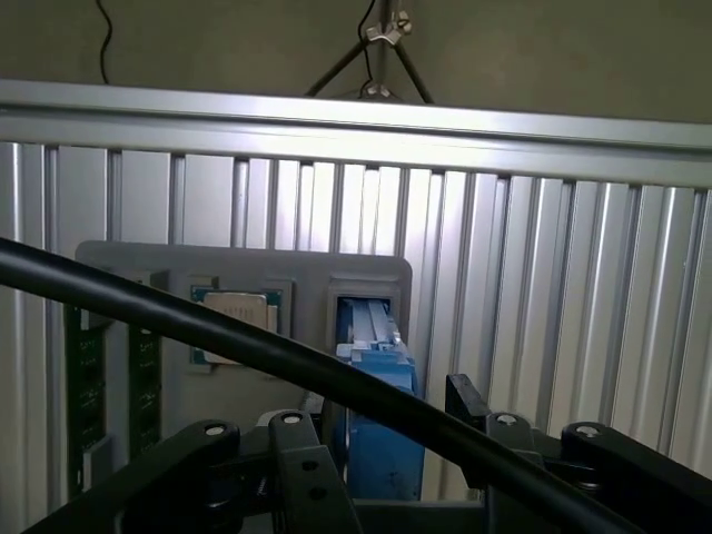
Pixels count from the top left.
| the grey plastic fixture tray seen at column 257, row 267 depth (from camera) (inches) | 10.4 |
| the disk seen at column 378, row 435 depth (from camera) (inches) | 4.2 |
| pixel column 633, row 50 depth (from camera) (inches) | 43.5 |
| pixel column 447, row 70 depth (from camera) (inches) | 43.4 |
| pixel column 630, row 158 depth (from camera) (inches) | 10.4 |
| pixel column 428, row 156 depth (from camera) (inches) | 10.4 |
